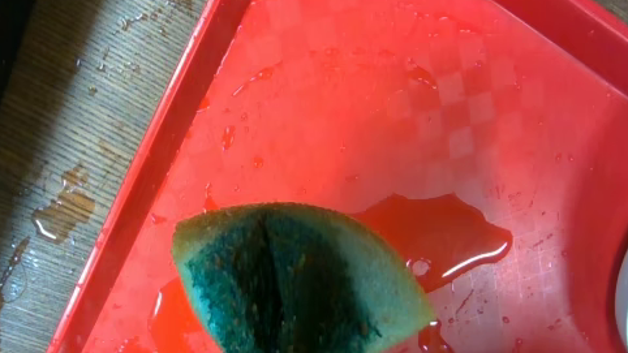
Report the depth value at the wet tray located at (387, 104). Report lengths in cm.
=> Depth: 18.9 centimeters.
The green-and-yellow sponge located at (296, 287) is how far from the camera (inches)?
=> Depth: 2.6 inches.
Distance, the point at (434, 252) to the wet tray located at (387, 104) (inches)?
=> approx 3.0 inches
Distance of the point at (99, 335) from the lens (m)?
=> Estimated at 0.193 meters.
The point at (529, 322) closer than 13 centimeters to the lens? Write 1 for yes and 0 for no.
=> 0
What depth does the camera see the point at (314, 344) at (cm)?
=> Estimated at 6.3 centimeters.
